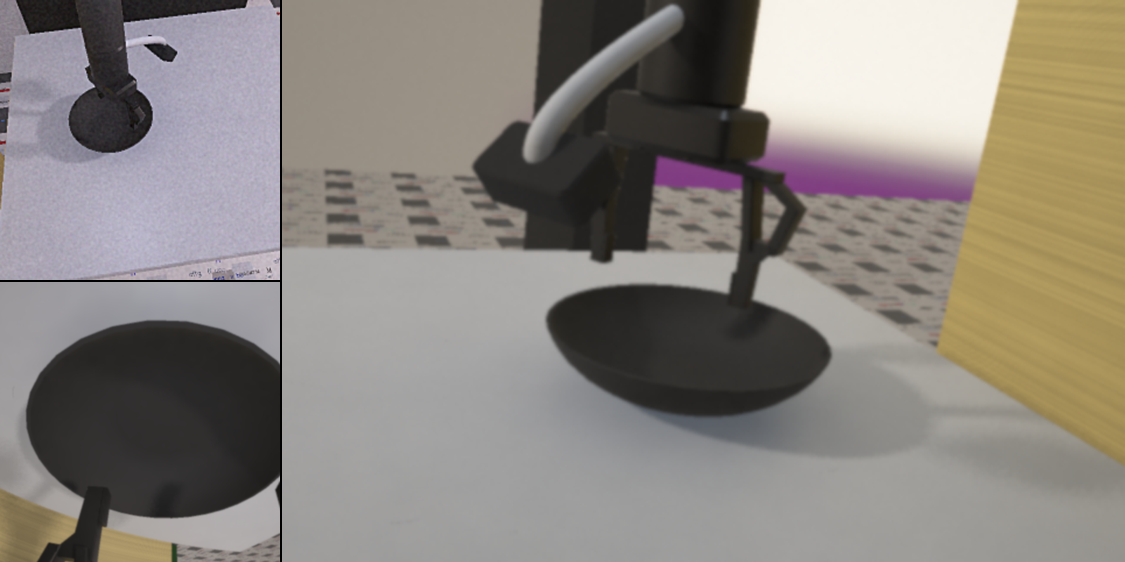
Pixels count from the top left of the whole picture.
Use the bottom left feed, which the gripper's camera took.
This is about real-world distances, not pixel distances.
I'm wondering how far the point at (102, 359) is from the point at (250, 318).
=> 89mm
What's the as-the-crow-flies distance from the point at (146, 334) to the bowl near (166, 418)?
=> 77mm
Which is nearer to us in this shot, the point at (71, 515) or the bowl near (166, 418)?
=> The bowl near (166, 418)
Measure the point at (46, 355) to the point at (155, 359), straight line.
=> 75mm
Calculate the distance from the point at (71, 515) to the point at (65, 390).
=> 240mm
